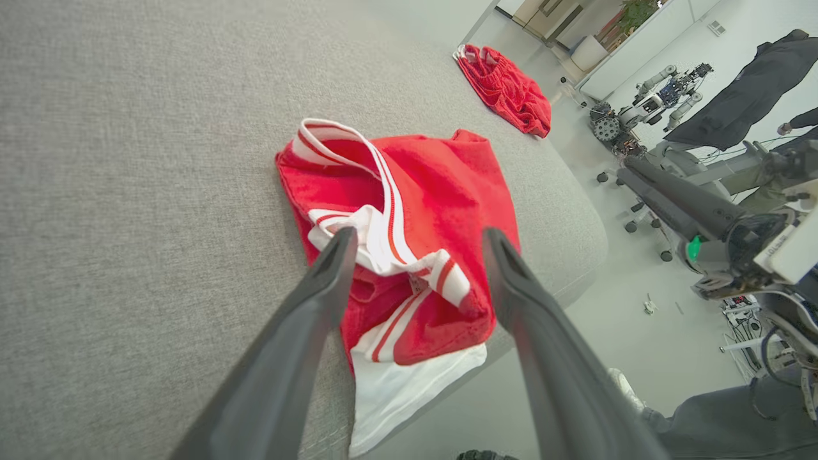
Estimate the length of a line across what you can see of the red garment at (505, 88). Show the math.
Physical size ≈ 19.5 cm
Edge pixels: (459, 48), (550, 127)
Apparent size = √((550 - 459)² + (127 - 48)²) = 121 px
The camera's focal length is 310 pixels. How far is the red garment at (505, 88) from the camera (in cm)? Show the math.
Depth = focal length · physical size / apparent size = 310 · 19.5 / 121 = 50.0 cm
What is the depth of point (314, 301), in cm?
7.4
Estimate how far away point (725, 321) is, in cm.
193.2
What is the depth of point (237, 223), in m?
0.162
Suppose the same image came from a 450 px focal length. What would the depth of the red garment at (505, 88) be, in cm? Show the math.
Depth = focal length · physical size / apparent size = 450 · 19.5 / 121 = 72.5 cm
